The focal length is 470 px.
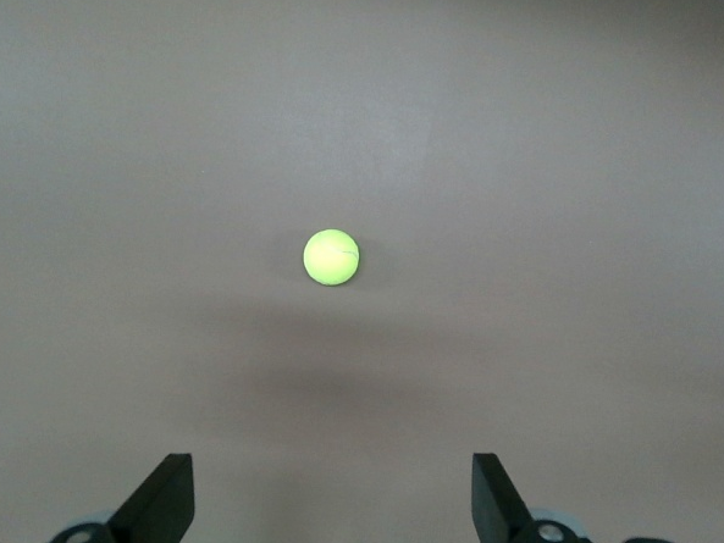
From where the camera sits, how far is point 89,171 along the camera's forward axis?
1.951ft

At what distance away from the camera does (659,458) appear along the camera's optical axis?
2.056 ft

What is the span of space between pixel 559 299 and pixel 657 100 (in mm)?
266

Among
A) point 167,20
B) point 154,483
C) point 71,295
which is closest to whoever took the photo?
point 154,483

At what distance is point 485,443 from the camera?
629mm

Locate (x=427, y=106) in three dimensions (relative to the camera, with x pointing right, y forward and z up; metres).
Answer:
(0.080, 0.577, 0.200)

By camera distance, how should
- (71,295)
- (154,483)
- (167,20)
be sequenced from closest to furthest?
(154,483) → (167,20) → (71,295)

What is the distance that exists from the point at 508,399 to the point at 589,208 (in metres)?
0.27

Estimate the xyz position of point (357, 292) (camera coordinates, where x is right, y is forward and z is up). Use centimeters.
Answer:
(-0.6, 60.7, -2.7)

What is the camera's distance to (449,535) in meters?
0.65

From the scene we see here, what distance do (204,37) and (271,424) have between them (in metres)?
0.49

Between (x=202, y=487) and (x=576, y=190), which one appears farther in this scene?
(x=202, y=487)

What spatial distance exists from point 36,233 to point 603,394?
76.8cm

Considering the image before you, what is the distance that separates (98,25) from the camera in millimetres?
573

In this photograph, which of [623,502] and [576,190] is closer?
[576,190]

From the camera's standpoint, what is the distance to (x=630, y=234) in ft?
1.94

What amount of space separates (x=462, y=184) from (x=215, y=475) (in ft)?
1.67

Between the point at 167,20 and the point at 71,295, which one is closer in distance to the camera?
the point at 167,20

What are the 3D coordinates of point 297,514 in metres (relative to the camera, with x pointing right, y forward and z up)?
(-0.090, 0.646, -0.337)

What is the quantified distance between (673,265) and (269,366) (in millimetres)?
535

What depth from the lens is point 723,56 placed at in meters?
0.56

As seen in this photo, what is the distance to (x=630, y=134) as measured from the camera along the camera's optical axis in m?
0.58

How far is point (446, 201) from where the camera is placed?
23.28 inches
